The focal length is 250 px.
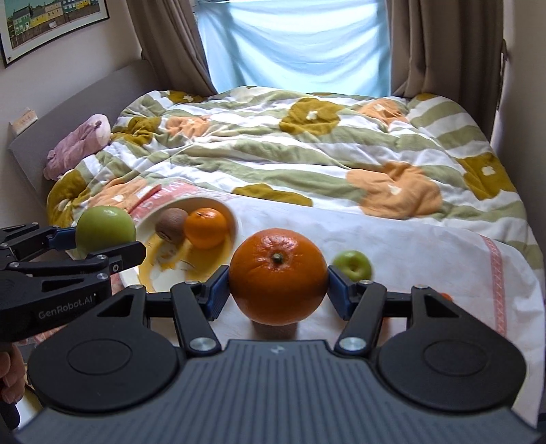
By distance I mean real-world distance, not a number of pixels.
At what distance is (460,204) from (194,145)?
38.09 inches

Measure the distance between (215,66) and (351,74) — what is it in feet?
2.94

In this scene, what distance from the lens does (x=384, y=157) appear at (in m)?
0.74

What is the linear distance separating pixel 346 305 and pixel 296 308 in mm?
28

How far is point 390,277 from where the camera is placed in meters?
0.30

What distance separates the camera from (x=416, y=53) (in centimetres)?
83.8

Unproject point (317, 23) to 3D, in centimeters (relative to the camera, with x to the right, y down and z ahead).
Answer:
(23.6, -105.2, 114.5)

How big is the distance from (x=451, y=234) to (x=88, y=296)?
427mm

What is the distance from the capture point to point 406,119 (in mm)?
967

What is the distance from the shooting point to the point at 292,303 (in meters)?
0.11

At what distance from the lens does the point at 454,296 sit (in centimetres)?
25.5

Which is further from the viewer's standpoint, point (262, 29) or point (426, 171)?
point (262, 29)

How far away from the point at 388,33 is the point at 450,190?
1.01 m

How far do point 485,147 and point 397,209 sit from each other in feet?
1.72

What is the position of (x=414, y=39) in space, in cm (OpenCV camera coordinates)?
(60.5, -73.9, 79.8)

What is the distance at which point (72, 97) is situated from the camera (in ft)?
3.04

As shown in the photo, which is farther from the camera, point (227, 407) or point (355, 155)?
point (355, 155)

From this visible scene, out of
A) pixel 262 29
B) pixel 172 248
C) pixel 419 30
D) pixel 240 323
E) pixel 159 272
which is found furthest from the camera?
pixel 262 29

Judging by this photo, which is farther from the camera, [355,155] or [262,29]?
[262,29]

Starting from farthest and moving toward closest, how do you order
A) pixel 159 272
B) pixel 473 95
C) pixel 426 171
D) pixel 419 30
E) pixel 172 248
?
pixel 473 95
pixel 419 30
pixel 426 171
pixel 172 248
pixel 159 272

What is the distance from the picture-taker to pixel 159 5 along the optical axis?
1.05 meters

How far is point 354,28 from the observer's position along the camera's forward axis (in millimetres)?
1095

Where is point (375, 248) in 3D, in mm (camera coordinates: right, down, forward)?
(138, 54, 333)
